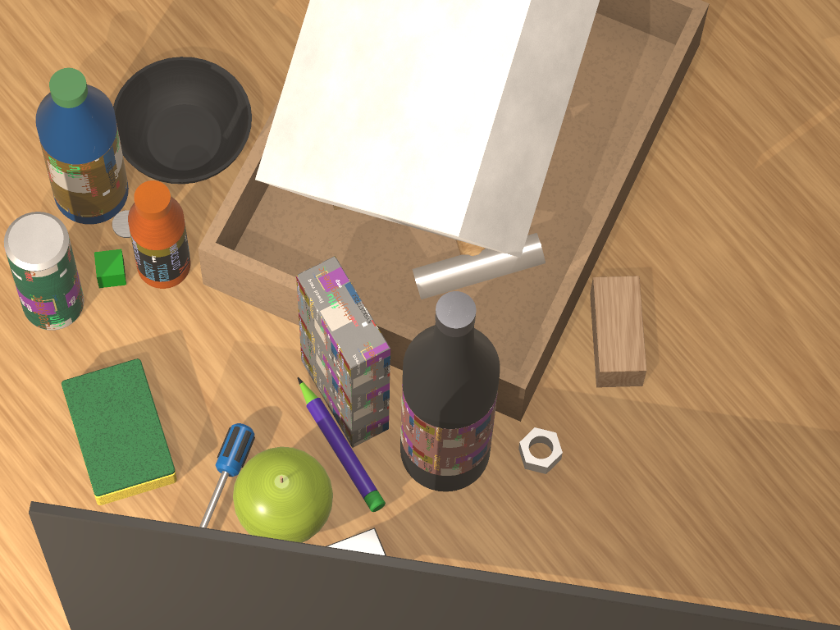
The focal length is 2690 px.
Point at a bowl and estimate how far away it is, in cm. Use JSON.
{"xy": [182, 120], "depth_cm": 238.3}
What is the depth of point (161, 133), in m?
2.377
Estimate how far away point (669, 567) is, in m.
2.234
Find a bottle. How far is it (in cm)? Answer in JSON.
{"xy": [81, 149], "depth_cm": 221.7}
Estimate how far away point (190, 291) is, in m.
2.323
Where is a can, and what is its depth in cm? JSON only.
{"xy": [44, 270], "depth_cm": 218.8}
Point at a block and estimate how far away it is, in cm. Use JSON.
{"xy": [110, 268], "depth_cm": 230.4}
